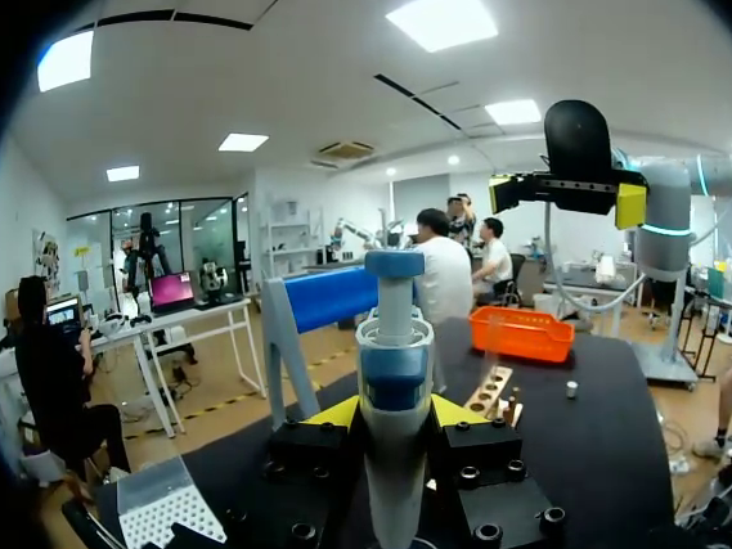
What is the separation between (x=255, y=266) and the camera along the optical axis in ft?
15.994

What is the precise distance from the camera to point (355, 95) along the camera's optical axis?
245.0cm

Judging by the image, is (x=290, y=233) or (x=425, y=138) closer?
(x=425, y=138)

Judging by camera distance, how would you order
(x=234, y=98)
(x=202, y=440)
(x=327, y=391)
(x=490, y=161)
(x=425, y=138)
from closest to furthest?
(x=327, y=391), (x=202, y=440), (x=234, y=98), (x=425, y=138), (x=490, y=161)

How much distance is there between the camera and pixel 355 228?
3116 millimetres

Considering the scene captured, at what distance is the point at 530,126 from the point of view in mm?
2841

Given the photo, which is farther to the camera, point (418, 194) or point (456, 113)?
point (418, 194)

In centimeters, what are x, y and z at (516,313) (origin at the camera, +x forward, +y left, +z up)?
(72.3, -44.8, -11.1)

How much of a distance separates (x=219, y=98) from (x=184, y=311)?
6.821 ft

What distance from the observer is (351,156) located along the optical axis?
4457 mm

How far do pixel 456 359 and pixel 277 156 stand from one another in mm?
4503

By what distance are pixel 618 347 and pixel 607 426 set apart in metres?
0.420

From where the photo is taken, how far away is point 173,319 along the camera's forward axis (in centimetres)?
136.4

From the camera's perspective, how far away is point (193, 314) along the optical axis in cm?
145.4

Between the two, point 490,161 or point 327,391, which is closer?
point 327,391

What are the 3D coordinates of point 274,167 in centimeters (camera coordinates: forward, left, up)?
(469.7, 174.8, 202.6)

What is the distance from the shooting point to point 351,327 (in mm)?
3290

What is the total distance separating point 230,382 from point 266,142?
10.497 ft

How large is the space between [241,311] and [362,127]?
349.9cm

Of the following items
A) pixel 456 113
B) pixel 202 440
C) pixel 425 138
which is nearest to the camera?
pixel 202 440

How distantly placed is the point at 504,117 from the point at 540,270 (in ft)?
7.245

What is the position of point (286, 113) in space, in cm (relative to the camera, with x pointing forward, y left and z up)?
(270.0, 96.5, 188.1)

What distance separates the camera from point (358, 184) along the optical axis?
6.127 m
